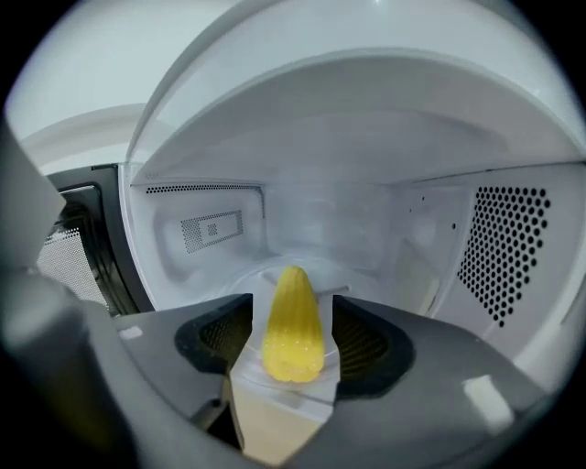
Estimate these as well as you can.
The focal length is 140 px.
how much further is the spot at pixel (258, 228) than the spot at pixel (354, 289) from the cam
141 mm

By how much does the camera's distance to the spot at pixel (259, 283) exceed its distance to the spot at pixel (174, 223)?
88 mm

What's the distance to the spot at pixel (277, 199) from the camera position?
350 mm

ok so the spot at pixel (354, 280) and the spot at pixel (173, 224), which one is further away from the camera in this shot
The spot at pixel (354, 280)

How far does the spot at pixel (354, 280) sit from the spot at pixel (277, 199)?
259 mm

Say how far the spot at pixel (258, 228) is from the spot at pixel (354, 289).
264 mm

Can you estimate how far the spot at pixel (173, 224) is from the spot at pixel (174, 223)?
2 mm

